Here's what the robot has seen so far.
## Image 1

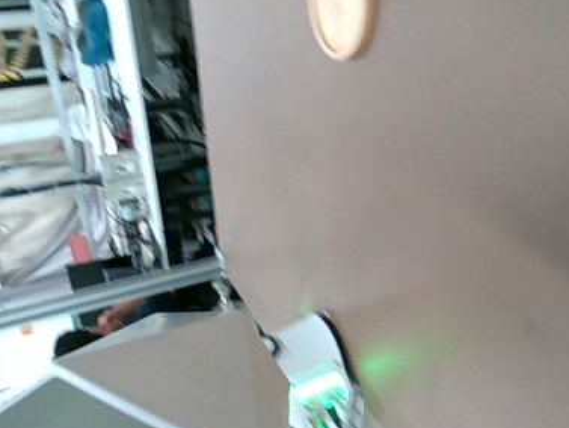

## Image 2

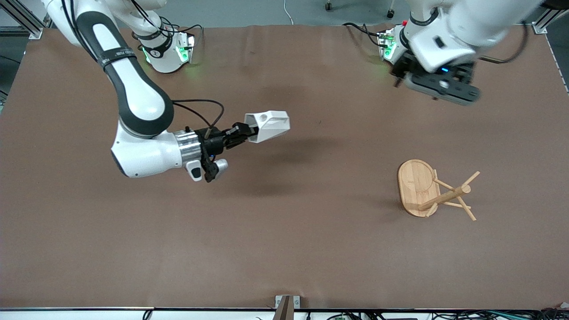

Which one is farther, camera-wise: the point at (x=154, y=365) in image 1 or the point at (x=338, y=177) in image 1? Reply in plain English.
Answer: Between the point at (x=154, y=365) in image 1 and the point at (x=338, y=177) in image 1, the more distant from the lens is the point at (x=338, y=177) in image 1.
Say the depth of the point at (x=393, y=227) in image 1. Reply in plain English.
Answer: The picture puts the point at (x=393, y=227) in image 1 at a depth of 69.0 centimeters.
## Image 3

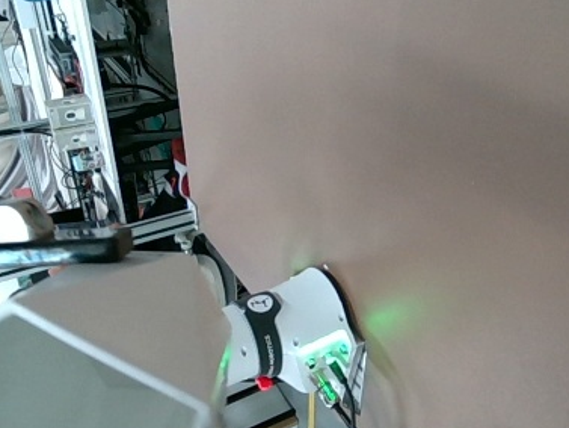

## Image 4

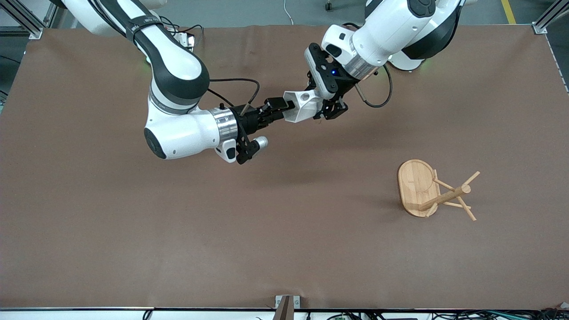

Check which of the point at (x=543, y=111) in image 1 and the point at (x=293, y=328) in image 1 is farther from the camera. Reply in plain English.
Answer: Of the point at (x=543, y=111) in image 1 and the point at (x=293, y=328) in image 1, the one sitting further away is the point at (x=293, y=328) in image 1.
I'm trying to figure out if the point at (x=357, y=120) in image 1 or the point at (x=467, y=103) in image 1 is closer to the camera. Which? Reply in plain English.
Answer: Looking at the point at (x=357, y=120) in image 1 and the point at (x=467, y=103) in image 1, what sits nearer the lens is the point at (x=467, y=103) in image 1.
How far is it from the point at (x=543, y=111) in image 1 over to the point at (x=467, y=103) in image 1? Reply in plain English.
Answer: Straight-line distance, the point at (x=543, y=111) in image 1 to the point at (x=467, y=103) in image 1: 9.2 centimeters.
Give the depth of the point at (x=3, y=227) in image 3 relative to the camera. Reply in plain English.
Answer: The point at (x=3, y=227) in image 3 is at a depth of 22.5 centimeters.
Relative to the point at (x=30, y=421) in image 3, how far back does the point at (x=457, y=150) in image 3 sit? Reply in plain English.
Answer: The point at (x=457, y=150) in image 3 is farther from the camera than the point at (x=30, y=421) in image 3 by 39.6 centimeters.
